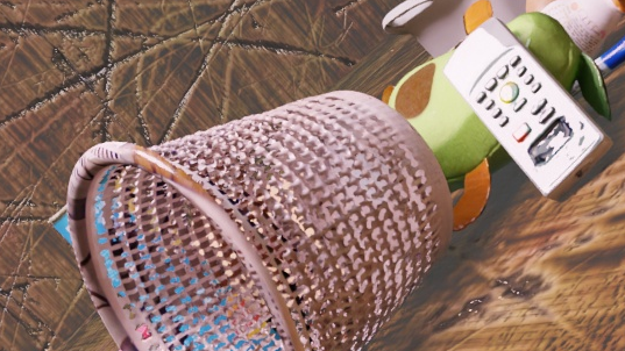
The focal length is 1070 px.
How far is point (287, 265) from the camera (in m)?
0.946
